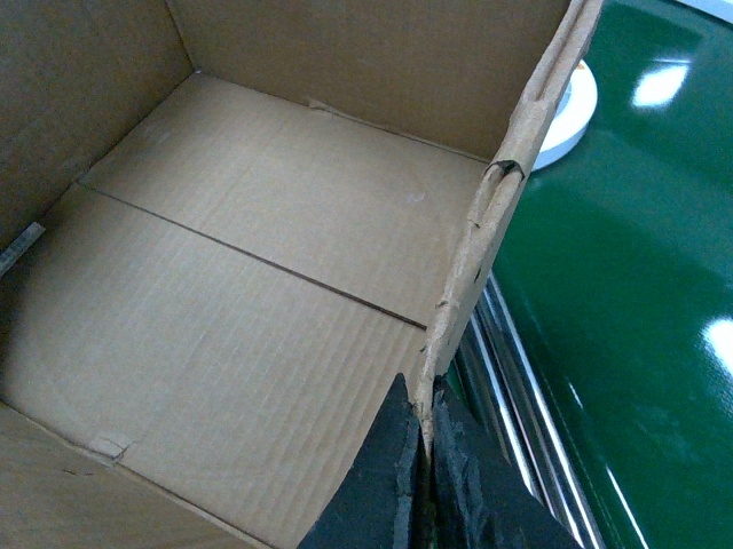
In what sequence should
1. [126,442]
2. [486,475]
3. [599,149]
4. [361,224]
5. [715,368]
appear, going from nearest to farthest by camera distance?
[486,475]
[126,442]
[361,224]
[715,368]
[599,149]

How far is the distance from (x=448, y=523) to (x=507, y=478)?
0.048ft

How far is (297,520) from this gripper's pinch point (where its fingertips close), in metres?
0.179

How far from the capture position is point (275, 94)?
1.283 ft

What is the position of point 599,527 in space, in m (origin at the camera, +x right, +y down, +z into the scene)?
(0.175, 0.188, 0.351)

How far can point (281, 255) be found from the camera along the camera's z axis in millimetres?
318

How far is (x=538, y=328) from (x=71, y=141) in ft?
1.447

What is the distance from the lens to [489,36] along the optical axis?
26.6 cm

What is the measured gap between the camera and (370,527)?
0.062 metres

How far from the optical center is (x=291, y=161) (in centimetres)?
35.8

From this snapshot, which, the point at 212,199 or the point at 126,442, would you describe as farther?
the point at 212,199

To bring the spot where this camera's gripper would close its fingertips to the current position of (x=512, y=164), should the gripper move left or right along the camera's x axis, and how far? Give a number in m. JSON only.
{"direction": "right", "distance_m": 0.023}

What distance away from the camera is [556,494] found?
1.272ft

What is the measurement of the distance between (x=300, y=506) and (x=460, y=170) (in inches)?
10.02

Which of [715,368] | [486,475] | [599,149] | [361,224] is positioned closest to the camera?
[486,475]

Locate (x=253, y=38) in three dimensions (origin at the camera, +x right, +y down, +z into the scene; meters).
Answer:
(-0.089, -0.188, 0.349)

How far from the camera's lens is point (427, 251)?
0.319m

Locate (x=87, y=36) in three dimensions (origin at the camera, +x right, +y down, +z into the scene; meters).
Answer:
(-0.191, -0.168, 0.310)

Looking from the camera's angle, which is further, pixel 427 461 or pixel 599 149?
pixel 599 149

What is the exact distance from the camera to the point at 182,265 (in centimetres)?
31.5

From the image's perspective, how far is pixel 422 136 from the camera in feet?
1.193

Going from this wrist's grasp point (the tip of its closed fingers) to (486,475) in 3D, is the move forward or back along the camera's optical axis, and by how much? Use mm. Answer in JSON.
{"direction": "back", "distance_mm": 30}

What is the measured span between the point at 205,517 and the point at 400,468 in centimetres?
21.3

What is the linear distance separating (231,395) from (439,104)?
24.2cm

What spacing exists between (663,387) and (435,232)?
29.5 centimetres

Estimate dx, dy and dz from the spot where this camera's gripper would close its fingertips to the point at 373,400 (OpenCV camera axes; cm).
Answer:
(-0.8, 4.6, 16.9)

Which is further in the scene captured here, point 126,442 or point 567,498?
point 567,498
